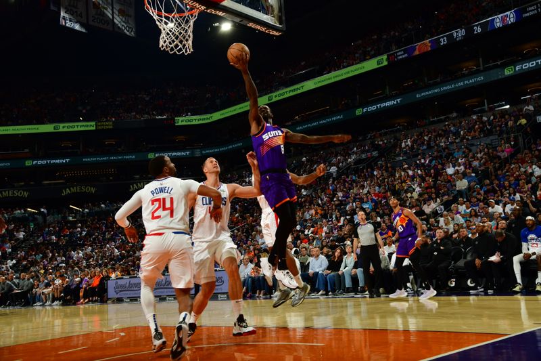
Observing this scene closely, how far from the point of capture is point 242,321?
17.5 ft

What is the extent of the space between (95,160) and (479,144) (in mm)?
27268

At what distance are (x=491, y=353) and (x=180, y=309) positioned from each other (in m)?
2.69

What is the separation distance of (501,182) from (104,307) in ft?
43.1

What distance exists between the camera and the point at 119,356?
180 inches

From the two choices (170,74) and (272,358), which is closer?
(272,358)

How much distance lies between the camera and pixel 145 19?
34.3 metres

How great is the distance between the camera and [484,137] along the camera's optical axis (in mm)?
19750

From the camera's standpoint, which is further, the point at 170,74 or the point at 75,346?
the point at 170,74

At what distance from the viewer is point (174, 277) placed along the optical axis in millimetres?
4633

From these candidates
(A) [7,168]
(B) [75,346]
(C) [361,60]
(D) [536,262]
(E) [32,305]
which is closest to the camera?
(B) [75,346]

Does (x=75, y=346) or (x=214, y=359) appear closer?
(x=214, y=359)

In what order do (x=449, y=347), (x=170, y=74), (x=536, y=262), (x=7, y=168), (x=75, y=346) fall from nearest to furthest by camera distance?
(x=449, y=347) < (x=75, y=346) < (x=536, y=262) < (x=7, y=168) < (x=170, y=74)

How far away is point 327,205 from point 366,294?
965 cm

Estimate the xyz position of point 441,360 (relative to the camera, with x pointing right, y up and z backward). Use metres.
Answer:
(1.20, -1.26, -3.33)

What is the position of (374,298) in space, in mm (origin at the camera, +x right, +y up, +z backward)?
(2250, -2534, -10219)

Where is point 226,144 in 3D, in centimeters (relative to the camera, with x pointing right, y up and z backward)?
(-326, 268, -3547)

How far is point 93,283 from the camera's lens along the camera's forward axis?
18250mm

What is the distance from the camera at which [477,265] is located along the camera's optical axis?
32.3 ft

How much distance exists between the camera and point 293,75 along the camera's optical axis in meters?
32.8

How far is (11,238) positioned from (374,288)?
90.0ft

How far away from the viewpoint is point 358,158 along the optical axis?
24.9 meters

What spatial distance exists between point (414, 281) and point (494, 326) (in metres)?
6.69
